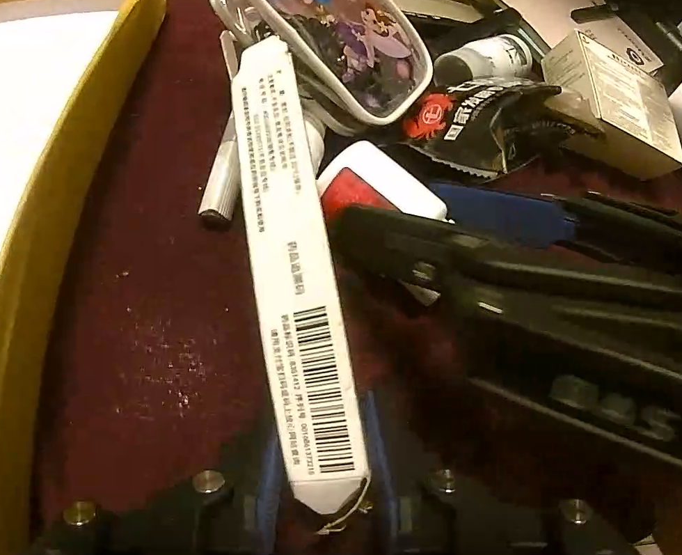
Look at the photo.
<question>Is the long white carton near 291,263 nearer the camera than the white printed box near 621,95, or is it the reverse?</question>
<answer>I'd say the long white carton.</answer>
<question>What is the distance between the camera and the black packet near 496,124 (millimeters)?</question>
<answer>167 mm, roughly.</answer>
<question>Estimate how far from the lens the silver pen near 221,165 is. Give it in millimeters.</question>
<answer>149 mm.</answer>
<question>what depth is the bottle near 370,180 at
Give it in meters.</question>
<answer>Around 0.134 m.</answer>
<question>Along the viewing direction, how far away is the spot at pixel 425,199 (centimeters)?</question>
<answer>Maybe 13.1 cm.</answer>
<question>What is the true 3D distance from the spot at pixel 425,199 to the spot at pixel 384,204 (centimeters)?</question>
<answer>Roughly 1.3 cm.</answer>
